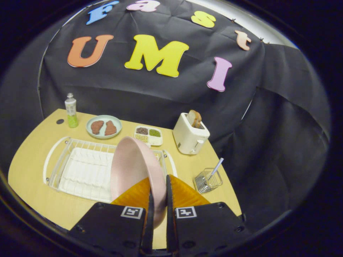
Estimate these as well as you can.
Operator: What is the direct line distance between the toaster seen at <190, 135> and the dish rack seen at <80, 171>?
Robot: 20.0 inches
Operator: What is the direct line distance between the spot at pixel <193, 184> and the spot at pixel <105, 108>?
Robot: 29.4 inches
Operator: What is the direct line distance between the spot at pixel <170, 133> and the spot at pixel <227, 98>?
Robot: 21.9 inches
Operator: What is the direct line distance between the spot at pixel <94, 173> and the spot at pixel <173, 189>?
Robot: 14.4 inches
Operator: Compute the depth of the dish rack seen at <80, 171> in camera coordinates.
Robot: 11.6 inches
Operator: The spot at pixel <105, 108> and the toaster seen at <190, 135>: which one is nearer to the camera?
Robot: The toaster seen at <190, 135>
